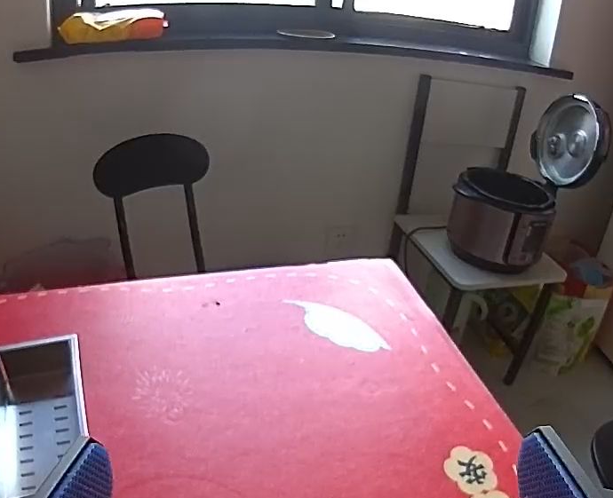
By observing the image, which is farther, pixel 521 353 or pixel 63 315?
pixel 521 353

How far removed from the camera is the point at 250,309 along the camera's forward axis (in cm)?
66.3

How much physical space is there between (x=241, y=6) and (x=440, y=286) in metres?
0.933

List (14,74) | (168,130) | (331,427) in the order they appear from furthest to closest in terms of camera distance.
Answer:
(168,130)
(14,74)
(331,427)

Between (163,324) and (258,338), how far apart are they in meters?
0.113

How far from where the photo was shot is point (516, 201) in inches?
55.12

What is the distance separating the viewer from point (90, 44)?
3.721 feet

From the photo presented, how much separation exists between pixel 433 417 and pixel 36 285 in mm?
1102

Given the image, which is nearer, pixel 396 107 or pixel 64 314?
pixel 64 314

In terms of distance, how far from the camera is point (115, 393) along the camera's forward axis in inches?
20.50

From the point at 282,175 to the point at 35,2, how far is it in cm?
78.8

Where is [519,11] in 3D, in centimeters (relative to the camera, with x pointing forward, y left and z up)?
(157.4, -68.3, 78.7)

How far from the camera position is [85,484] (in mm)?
98

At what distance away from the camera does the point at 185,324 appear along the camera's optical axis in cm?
62.6

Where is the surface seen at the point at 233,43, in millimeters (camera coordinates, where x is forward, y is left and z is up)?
(1235, 173, 492)

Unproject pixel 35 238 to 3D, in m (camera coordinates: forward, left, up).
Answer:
(1.316, 0.707, 0.039)

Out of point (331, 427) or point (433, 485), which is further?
point (331, 427)

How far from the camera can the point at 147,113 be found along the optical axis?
127.1 centimetres

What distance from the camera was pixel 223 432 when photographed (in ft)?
1.616

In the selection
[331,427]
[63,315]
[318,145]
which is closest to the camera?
[331,427]

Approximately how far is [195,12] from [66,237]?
2.199ft

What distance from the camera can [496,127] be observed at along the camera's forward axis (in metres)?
1.589

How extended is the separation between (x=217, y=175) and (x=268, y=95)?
24.6cm
